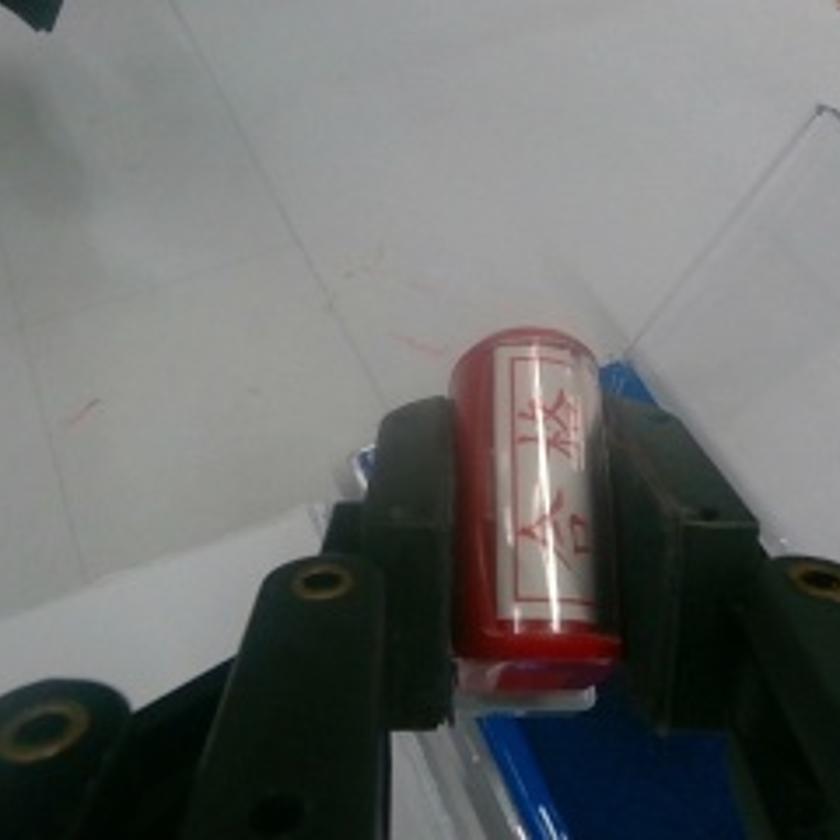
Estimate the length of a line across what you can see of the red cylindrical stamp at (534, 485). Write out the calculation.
Physical span ≈ 4.3 cm
Edge pixels: (532, 330), (537, 690)
Span in the image = √((537 − 532)² + (690 − 330)²) = 360 px
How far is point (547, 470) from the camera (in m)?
0.09
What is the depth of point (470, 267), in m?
0.26
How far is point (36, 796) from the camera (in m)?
0.05
